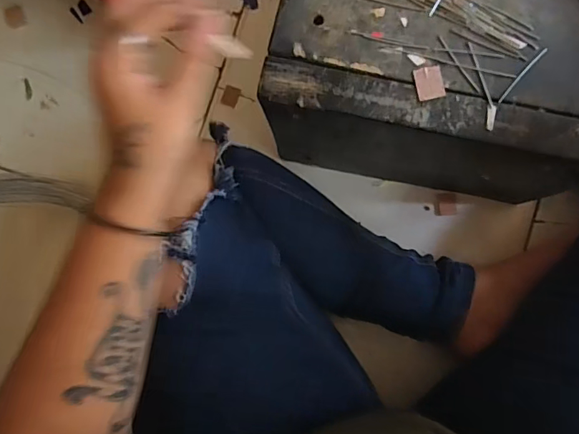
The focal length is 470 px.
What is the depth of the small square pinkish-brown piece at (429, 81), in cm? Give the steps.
Edges: (425, 66), (432, 100)
True size ≈ 2.6 cm
Apparent size = √((432 − 425)² + (100 − 66)²) = 35 px
Depth = focal length × true size / apparent size = 470 × 2.6 / 35 = 34.9 cm
